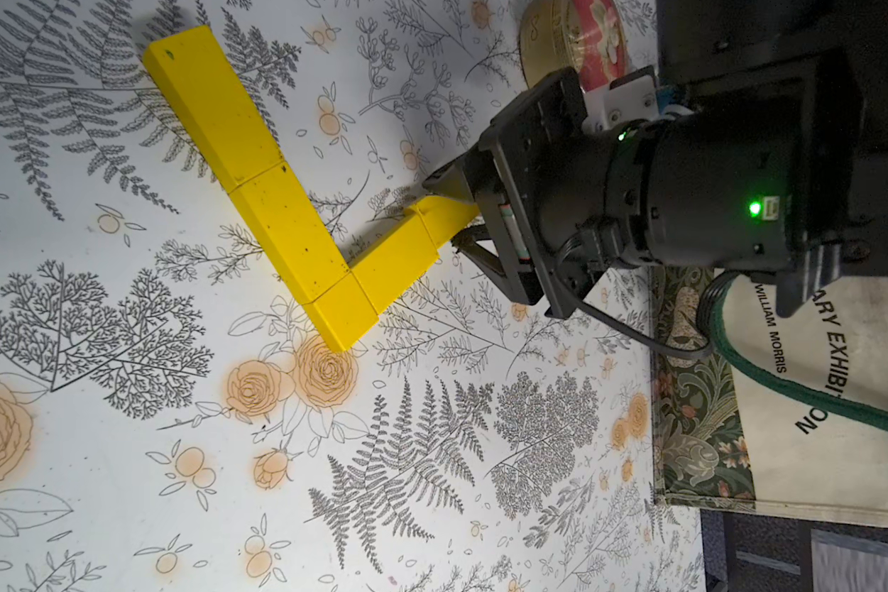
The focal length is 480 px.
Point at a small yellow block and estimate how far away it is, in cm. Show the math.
Pixel: (339, 311)
Opposite edges: (318, 330), (368, 298)
Apparent span = √((368 − 318)² + (330 − 298)²) = 59 px
Physical span ≈ 3.3 cm
Depth = focal length × physical span ÷ apparent span = 480 × 3.3 ÷ 59 = 26.8 cm
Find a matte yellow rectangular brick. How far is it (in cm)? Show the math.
Pixel: (188, 67)
Opposite edges: (182, 124), (242, 85)
Apparent span = √((242 − 182)² + (124 − 85)²) = 72 px
Physical span ≈ 3.2 cm
Depth = focal length × physical span ÷ apparent span = 480 × 3.2 ÷ 72 = 21.3 cm
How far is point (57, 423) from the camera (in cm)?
18.9
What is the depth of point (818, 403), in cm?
39.7
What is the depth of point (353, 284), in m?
0.26
